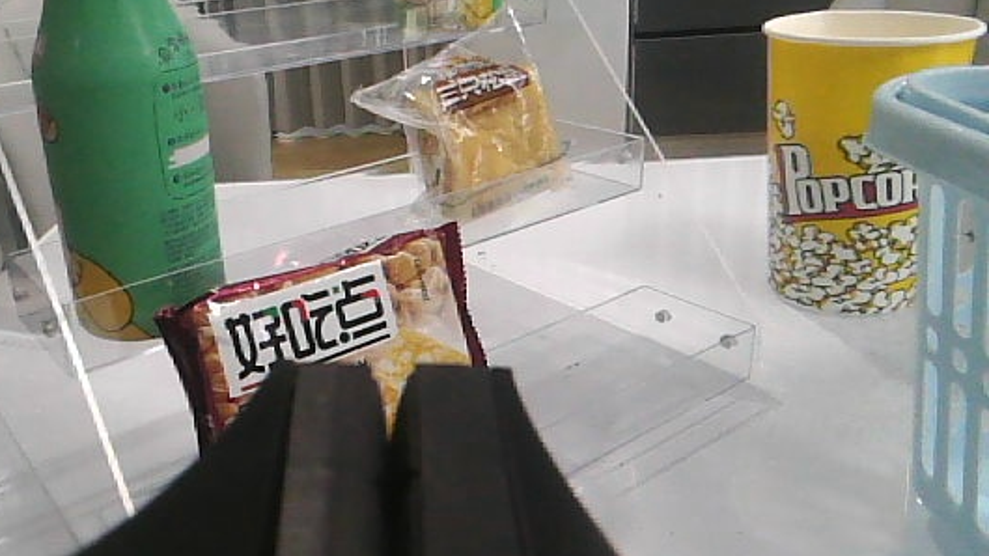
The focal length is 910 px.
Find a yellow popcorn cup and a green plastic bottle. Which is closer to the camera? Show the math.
Yellow popcorn cup: pixel (849, 159), depth ≈ 53.8 cm
Green plastic bottle: pixel (124, 97), depth ≈ 34.9 cm
Depths: 34.9 < 53.8
Closer: green plastic bottle
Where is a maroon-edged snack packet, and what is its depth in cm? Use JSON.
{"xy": [325, 338], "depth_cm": 36.9}
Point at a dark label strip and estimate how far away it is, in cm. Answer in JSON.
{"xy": [482, 86], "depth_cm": 47.7}
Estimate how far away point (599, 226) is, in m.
0.757
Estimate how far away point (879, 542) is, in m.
0.385
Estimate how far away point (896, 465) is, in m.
0.431
